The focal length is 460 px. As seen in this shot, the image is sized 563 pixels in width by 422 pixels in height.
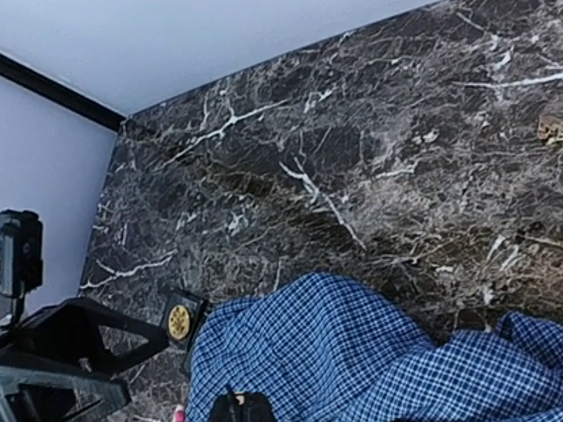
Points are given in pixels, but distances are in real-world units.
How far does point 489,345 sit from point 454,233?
135 mm

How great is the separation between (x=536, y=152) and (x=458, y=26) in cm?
17.2

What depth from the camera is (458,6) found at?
0.449m

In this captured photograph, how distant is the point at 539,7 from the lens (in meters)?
0.382

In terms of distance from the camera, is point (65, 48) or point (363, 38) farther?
point (65, 48)

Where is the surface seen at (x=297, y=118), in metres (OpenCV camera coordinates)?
(0.020, -0.114, 0.563)

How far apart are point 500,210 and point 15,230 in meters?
0.368

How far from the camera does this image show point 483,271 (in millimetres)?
361

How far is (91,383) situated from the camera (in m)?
0.244

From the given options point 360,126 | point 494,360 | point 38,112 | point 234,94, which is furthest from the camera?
point 38,112

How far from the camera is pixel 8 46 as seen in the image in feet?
2.270

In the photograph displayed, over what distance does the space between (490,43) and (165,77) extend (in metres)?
0.524

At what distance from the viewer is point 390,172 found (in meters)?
0.452

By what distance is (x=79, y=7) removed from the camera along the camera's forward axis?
57.5 cm

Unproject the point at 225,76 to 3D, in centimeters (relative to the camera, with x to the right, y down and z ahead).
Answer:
(-8.7, -21.1, 70.1)

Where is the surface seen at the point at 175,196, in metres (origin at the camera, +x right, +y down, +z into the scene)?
(-0.159, -0.021, 0.682)

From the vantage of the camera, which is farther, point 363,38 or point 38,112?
point 38,112

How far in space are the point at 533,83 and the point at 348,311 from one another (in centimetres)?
26.4

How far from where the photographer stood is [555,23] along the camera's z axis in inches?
14.47

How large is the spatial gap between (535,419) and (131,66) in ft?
2.404

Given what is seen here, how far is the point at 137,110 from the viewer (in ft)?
2.880

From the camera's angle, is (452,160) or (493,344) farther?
(452,160)

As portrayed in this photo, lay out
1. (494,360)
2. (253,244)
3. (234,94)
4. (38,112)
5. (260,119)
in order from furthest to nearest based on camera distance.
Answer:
(38,112)
(234,94)
(260,119)
(253,244)
(494,360)
